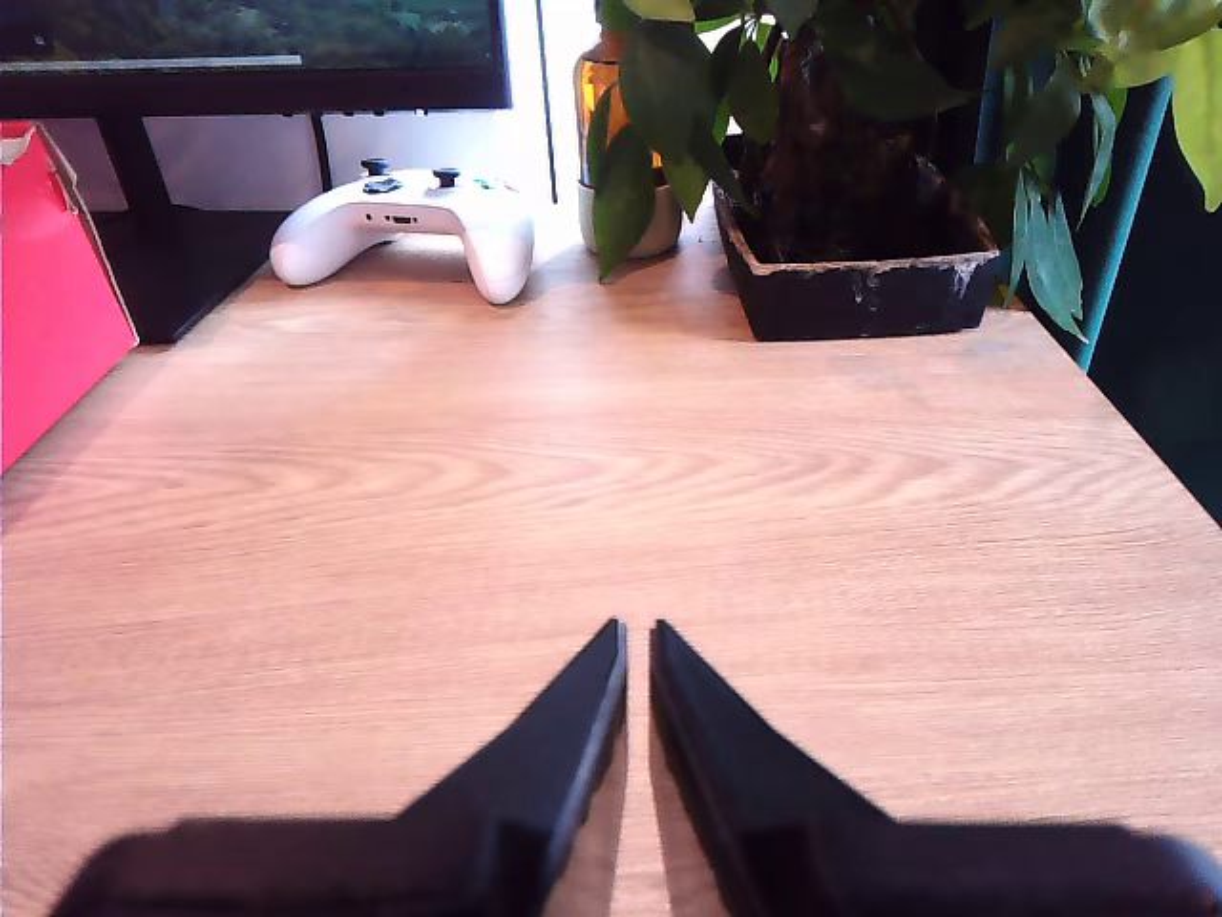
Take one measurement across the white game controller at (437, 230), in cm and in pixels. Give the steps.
True size ~ 15.1 cm
Opposite edges: (286, 218), (533, 239)
Size in the image = sqrt((533 - 286)**2 + (239 - 218)**2) = 248 px
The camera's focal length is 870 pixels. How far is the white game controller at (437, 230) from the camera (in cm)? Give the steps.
Depth = focal length * true size / size in the image = 870 * 15.1 / 248 = 53.0 cm
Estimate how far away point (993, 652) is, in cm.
27.2
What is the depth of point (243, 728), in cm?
25.9
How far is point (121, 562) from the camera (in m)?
0.323
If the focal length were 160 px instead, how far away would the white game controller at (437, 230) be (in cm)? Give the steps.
Depth = focal length * true size / size in the image = 160 * 15.1 / 248 = 9.7 cm
